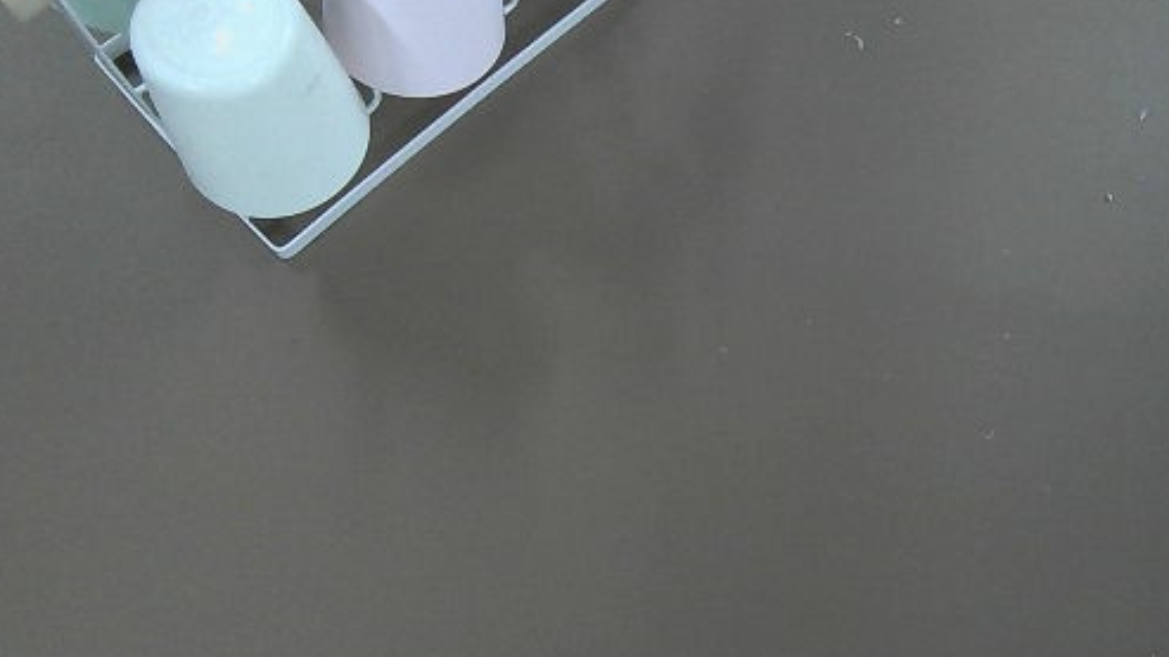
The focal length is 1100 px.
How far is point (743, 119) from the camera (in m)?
0.58
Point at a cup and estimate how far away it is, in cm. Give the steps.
Location: (259, 105)
Endpoints: (166, 129), (325, 44)
Apparent size = √((325 - 166)² + (129 - 44)²) = 180 px
Real size ≈ 6.6 cm
Depth = focal length · real size / apparent size = 1100 · 6.6 / 180 = 40.3 cm
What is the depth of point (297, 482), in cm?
50.6
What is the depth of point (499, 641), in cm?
50.4
